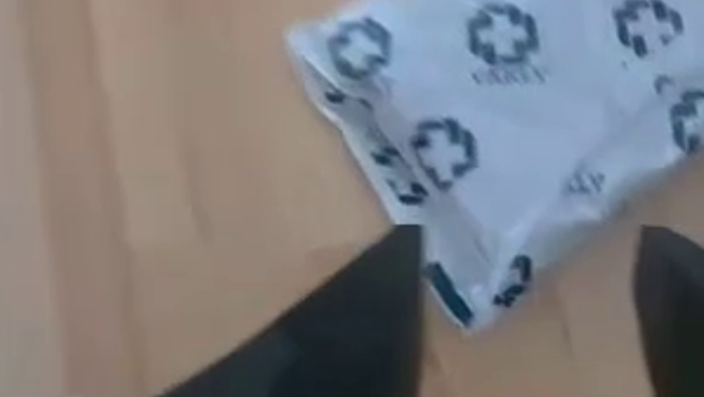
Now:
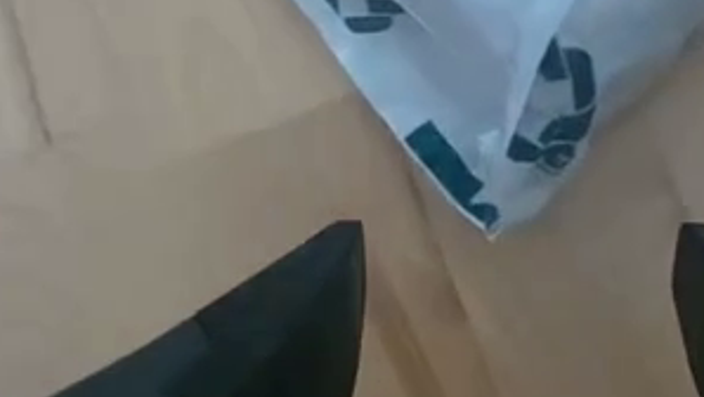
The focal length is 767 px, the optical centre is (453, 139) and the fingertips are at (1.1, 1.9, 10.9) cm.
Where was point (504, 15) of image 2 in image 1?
[493, 232]
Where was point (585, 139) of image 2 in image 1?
[522, 294]
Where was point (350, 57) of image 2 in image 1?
[396, 215]
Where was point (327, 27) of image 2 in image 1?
[385, 196]
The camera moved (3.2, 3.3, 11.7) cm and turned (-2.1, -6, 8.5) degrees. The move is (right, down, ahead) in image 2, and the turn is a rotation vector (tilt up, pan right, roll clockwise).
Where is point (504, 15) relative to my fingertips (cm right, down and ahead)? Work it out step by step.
In image 1: (493, 232)
Lens distortion: small
Without the rotation = (493, 232) rotated by (2.1, 6, -8.5) degrees = (585, 192)
Disparity in y = 192 - 15 = 177 px
Pixels from centre = 192 - 139 = 53 px
Depth = (focal length * move down - pixels from centre * move ahead) / disparity = (767 * 3.3 - 53 * 11.7) / 177 = (2531.1 - 620.1) / 177 = 1911 / 177 = 10.8 cm
Right of the camera = (x - centre x) * depth / focal length = (504 - 453) * 10.8 / 767 = 0.7 cm
Down from the camera = (y - centre y) * depth / focal length = (15 - 139) * 10.8 / 767 = -1.7 cm
From the fingertips = (right, down, depth) - fingertips = (0.7, -1.7, 10.8) - (1.1, 1.9, 10.9) = (-0.4, -3.6, -0.1) cm
Between the fingers? no
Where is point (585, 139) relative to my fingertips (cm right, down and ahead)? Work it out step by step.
In image 1: (522, 294)
Lens distortion: small
Without the rotation = (522, 294) rotated by (2.1, 6, -8.5) degrees = (624, 249)
Disparity in y = 249 - 139 = 110 px
Pixels from centre = 249 - 139 = 110 px
Depth = (focal length * move down - pixels from centre * move ahead) / disparity = (767 * 3.3 - 110 * 11.7) / 110 = (2531.1 - 1287) / 110 = 1244.1 / 110 = 11.3 cm
Right of the camera = (x - centre x) * depth / focal length = (585 - 453) * 11.3 / 767 = 1.9 cm
Down from the camera = (y - centre y) * depth / focal length = (139 - 139) * 11.3 / 767 = 0.0 cm
From the fingertips = (right, down, depth) - fingertips = (1.9, 0.0, 11.3) - (1.1, 1.9, 10.9) = (0.8, -1.9, 0.4) cm
Between the fingers? maybe
